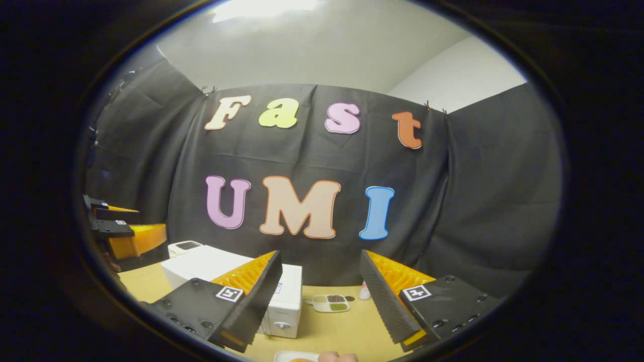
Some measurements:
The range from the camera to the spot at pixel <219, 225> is 693 millimetres.
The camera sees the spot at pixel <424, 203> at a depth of 714 millimetres.
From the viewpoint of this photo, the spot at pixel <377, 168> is 760 millimetres away.
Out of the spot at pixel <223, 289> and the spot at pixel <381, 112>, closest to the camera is the spot at pixel <223, 289>.
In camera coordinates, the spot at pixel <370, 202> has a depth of 742 millimetres.
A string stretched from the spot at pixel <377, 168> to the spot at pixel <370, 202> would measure 198 millimetres.
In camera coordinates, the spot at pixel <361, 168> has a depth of 761 millimetres.
